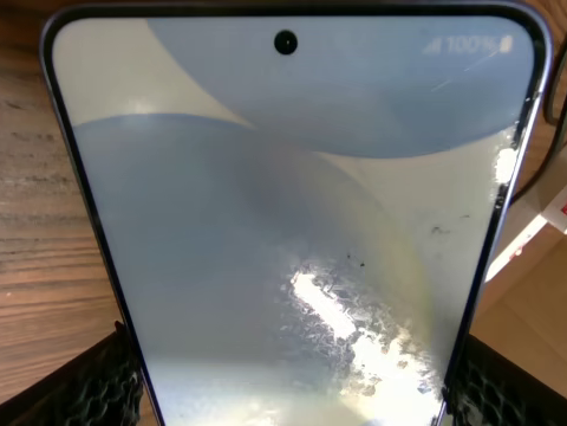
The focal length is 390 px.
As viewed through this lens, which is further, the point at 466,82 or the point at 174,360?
the point at 174,360

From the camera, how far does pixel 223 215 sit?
0.237ft

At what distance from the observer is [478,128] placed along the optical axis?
0.060 meters

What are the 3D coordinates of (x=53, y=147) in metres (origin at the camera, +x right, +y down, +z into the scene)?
(-0.063, -0.018, 0.108)

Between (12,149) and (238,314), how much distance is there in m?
0.074

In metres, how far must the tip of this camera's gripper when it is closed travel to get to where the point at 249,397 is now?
0.016

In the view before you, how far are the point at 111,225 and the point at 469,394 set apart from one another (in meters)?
0.082

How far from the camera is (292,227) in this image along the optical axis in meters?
0.072

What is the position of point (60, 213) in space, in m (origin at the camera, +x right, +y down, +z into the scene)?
(-0.069, 0.000, 0.122)

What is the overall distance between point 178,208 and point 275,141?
0.023m

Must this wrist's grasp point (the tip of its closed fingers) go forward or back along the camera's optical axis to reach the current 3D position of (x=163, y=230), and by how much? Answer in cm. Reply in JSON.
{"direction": "back", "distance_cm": 2.0}

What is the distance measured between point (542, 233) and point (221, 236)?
1.997ft

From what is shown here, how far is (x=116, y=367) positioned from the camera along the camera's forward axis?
0.266ft

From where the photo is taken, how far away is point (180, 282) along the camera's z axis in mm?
80

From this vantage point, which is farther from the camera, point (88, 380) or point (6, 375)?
point (6, 375)

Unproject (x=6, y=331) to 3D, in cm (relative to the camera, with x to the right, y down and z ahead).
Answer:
(-10.1, 4.3, 14.3)

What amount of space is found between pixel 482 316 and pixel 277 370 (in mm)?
811

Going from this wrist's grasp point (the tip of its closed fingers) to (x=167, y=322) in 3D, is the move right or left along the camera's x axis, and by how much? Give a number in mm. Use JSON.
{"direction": "left", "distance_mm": 29}

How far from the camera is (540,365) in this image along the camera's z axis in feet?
2.272

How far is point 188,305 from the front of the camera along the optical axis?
83mm

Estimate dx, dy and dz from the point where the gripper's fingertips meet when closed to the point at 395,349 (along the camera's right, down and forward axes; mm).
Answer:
(22, -4, -11)

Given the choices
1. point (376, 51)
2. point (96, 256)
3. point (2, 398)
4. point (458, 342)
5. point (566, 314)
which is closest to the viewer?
point (376, 51)

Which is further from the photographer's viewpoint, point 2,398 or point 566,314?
point 566,314

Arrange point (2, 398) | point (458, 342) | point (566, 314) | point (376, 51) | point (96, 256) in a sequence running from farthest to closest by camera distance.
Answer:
1. point (566, 314)
2. point (2, 398)
3. point (96, 256)
4. point (458, 342)
5. point (376, 51)

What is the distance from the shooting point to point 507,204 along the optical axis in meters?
0.066

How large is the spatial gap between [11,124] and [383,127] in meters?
0.092

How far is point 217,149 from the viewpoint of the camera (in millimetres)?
66
